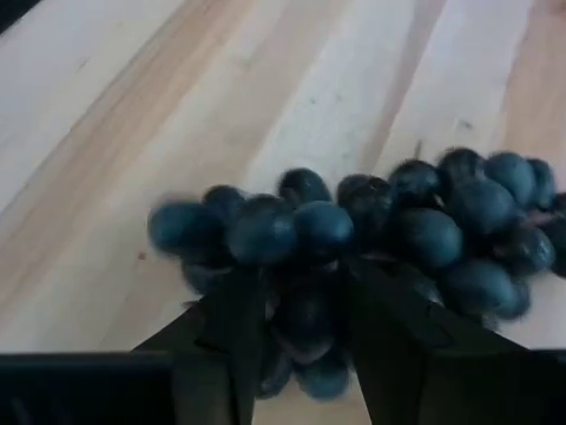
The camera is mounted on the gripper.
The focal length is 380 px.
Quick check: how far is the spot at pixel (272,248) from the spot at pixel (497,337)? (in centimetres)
Approximately 4.9 centimetres

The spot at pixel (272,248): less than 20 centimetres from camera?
Yes

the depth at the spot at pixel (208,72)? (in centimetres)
Approximately 17.7 centimetres

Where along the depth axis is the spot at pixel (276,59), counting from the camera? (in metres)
Approximately 0.184 metres

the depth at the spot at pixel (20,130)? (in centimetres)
Approximately 15.6 centimetres

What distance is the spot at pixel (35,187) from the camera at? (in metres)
Approximately 0.146 metres

